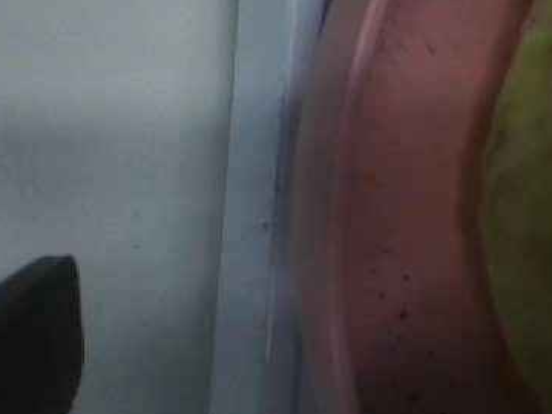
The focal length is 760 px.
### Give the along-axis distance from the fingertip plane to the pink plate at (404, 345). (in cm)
3.3

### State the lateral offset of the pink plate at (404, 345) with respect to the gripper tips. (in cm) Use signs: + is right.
1.2

